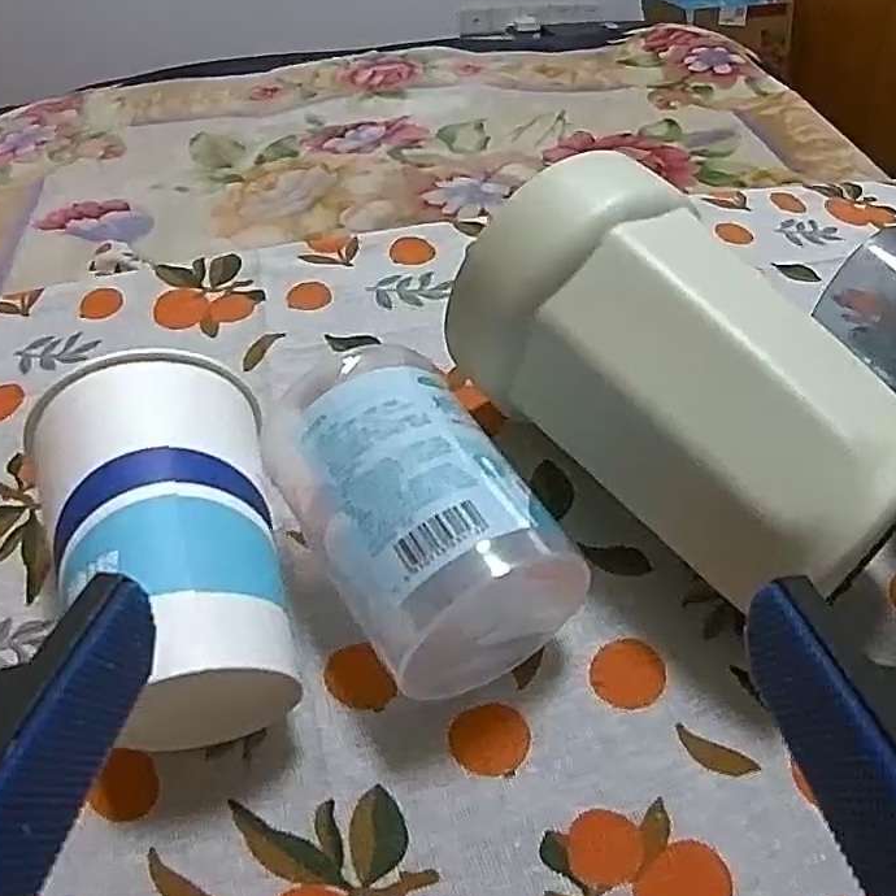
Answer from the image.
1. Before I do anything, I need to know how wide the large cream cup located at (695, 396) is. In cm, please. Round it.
7 cm
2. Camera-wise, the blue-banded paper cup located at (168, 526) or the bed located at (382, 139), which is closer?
The blue-banded paper cup
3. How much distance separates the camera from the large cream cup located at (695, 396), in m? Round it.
0.19 m
